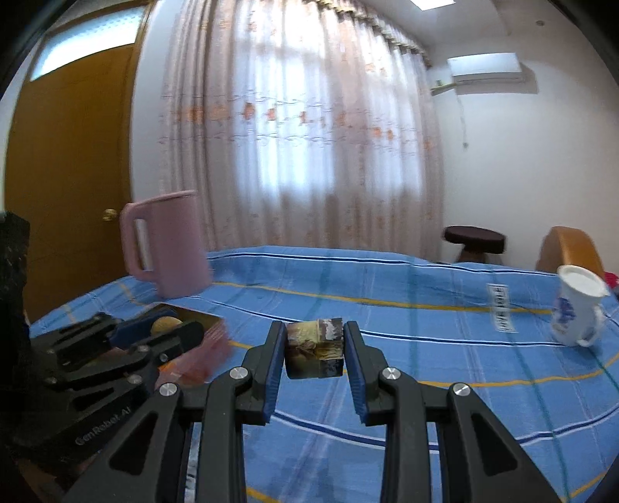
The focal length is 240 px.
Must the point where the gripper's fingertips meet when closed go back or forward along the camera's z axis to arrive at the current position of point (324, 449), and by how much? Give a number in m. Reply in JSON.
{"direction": "forward", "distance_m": 0.021}

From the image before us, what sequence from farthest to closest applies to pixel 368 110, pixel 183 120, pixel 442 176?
1. pixel 442 176
2. pixel 368 110
3. pixel 183 120

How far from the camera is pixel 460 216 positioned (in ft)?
6.853

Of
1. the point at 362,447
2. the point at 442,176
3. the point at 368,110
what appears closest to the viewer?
the point at 362,447

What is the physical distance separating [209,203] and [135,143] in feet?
1.698

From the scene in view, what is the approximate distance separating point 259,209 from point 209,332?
0.976 metres

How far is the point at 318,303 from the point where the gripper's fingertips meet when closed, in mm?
264

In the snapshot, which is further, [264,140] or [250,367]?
[264,140]

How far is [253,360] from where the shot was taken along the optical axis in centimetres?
8.9

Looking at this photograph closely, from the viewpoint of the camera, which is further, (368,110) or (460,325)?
(368,110)

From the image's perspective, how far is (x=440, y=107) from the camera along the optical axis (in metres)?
1.851

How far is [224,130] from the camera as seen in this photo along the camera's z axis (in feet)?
3.108

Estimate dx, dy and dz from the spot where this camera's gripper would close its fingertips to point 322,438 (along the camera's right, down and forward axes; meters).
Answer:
(0.008, 0.108, 0.031)

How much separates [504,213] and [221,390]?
8.458ft

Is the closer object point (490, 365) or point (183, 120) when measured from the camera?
point (490, 365)

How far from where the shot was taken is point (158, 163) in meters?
0.794

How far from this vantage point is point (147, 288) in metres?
0.466

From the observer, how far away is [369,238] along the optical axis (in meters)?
1.654

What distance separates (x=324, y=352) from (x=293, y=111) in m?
1.391

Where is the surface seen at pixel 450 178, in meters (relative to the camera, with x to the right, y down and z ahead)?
(1.449, -0.915, 2.059)

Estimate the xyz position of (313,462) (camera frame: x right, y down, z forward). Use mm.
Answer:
(1, 153, 138)

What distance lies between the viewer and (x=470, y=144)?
1780 millimetres

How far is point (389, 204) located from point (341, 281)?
4.952 feet

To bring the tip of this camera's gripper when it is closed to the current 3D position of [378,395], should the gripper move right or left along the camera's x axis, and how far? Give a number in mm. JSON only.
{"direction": "right", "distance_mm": 22}

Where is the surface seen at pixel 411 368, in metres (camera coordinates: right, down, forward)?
(0.110, 0.114, 0.230)

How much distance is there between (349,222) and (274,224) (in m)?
0.484

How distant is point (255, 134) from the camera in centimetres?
102.3
